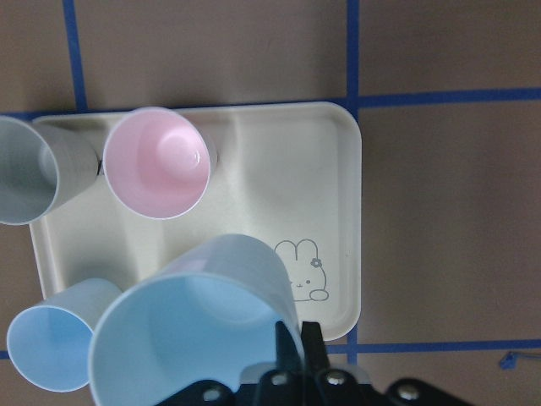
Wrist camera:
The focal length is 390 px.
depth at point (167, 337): 19.3cm
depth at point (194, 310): 20.7cm
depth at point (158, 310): 19.2cm
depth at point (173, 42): 33.6cm
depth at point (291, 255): 37.2cm
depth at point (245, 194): 36.1cm
